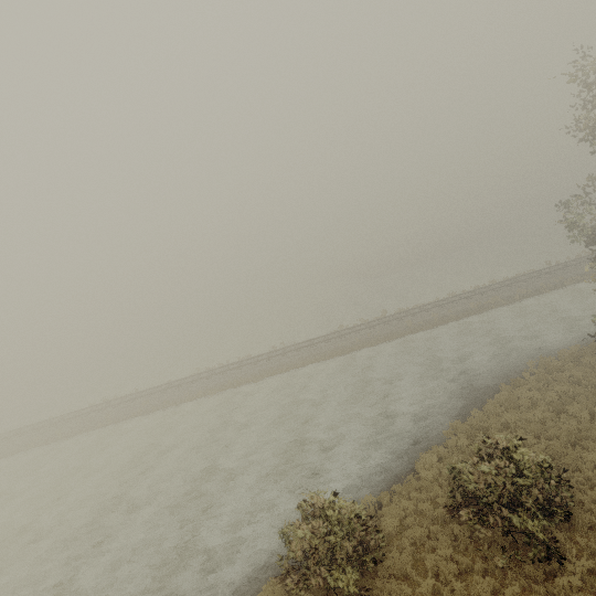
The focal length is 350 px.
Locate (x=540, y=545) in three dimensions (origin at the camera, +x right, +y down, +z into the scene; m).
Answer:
(6.55, 6.69, 9.27)

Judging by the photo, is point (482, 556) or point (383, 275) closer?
point (482, 556)

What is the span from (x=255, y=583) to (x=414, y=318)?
24.9 metres

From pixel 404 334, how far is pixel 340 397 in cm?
1030

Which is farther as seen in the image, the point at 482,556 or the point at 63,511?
the point at 63,511

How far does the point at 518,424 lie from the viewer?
15.0m

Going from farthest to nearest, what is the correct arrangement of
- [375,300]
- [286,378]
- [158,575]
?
1. [375,300]
2. [286,378]
3. [158,575]

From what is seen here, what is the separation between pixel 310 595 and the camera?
31.1 ft

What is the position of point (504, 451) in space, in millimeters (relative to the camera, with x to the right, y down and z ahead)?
(5938, 4417, 9862)

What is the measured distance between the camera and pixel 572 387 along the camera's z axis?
1592 centimetres

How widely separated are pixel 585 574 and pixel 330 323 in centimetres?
3392

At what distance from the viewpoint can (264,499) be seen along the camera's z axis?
16118 mm

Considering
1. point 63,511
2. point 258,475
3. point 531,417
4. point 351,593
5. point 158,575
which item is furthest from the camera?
point 63,511

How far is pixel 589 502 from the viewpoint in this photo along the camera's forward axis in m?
10.6

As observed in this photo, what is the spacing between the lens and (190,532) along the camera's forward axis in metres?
15.6

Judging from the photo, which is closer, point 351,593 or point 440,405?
point 351,593

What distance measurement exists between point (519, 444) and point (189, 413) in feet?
81.3

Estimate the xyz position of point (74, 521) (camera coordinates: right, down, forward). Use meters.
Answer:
(-11.66, 11.75, 19.19)

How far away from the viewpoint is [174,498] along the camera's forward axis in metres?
18.3
